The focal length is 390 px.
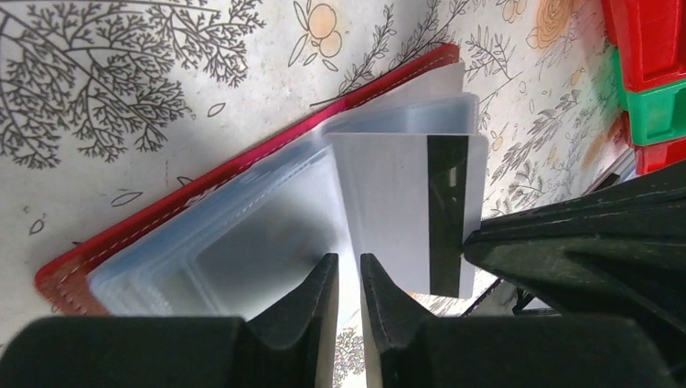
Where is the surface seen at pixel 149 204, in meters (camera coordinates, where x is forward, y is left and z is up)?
(0.108, 0.053, -0.003)

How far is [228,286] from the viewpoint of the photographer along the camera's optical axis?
4.76 inches

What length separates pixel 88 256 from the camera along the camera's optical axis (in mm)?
102

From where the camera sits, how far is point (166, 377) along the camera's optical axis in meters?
0.031

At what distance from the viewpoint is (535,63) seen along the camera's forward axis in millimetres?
215

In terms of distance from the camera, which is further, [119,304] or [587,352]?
[119,304]

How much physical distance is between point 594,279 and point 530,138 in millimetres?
150

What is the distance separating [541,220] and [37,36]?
0.473 ft

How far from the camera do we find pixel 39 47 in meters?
0.080

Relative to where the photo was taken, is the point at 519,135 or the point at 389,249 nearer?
the point at 389,249

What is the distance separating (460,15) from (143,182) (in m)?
0.131

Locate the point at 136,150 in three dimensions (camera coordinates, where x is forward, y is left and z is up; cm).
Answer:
(10.0, 5.1, 1.1)

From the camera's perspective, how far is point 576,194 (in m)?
0.406

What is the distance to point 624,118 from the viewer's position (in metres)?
0.393

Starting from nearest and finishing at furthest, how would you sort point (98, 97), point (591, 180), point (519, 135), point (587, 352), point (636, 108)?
point (587, 352) → point (98, 97) → point (519, 135) → point (636, 108) → point (591, 180)

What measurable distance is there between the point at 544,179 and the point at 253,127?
0.274 meters

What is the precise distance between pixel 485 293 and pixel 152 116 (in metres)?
0.326

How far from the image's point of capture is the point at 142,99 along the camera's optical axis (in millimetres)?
96

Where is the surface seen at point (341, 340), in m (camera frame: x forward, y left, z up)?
(0.213, 0.001, -0.080)

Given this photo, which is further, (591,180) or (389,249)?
(591,180)

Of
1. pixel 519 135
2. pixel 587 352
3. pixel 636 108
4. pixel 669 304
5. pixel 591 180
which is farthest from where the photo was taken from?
pixel 591 180

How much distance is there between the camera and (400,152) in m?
0.131

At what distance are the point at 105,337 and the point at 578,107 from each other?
33.5 centimetres
